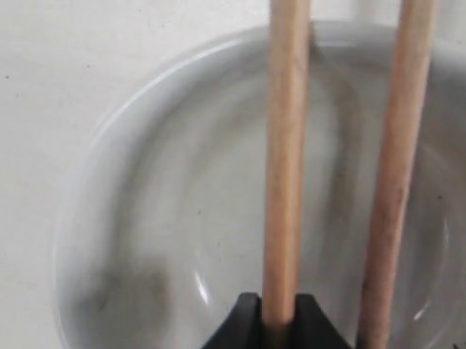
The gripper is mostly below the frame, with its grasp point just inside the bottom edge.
Relative to the gripper, where exactly is the bowl at pixel (160, 233): left/right, above/below, ahead/behind? Roughly is fine.
3cm left, then 1cm up, then 4cm forward.
